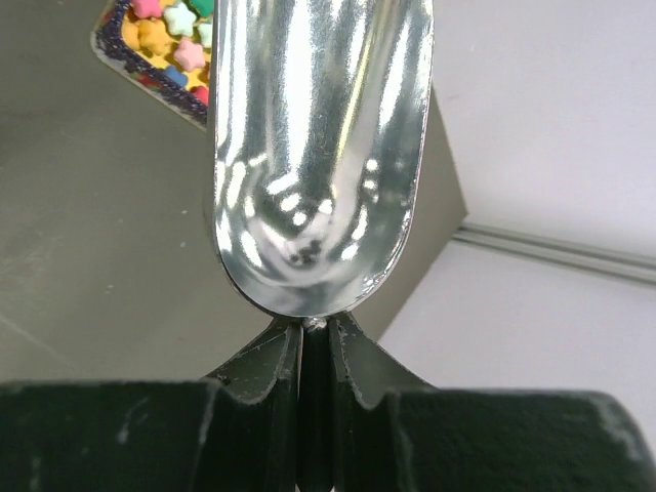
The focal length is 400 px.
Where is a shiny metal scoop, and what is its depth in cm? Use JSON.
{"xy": [322, 81], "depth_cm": 9.5}
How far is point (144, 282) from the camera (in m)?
0.337
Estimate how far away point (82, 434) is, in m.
0.031
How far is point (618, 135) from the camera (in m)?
0.450
